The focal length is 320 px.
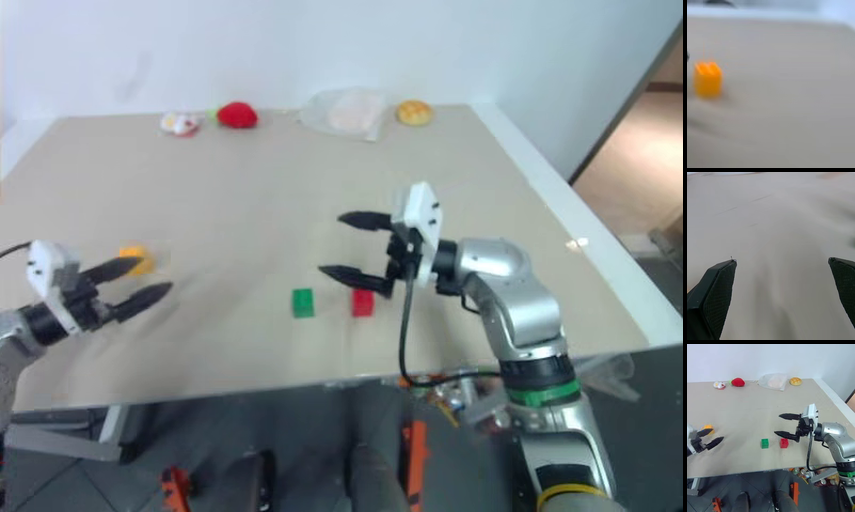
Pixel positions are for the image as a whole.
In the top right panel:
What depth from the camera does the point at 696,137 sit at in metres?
0.339

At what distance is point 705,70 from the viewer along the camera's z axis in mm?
414

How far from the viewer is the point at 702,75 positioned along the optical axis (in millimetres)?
403

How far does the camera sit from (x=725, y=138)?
348mm

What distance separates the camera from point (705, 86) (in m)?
0.413

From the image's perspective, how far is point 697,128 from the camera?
1.162 ft

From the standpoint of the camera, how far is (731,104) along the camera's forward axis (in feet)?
1.371

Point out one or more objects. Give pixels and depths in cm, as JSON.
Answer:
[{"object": "yellow-orange cube", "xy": [706, 79], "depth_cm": 40.7}]
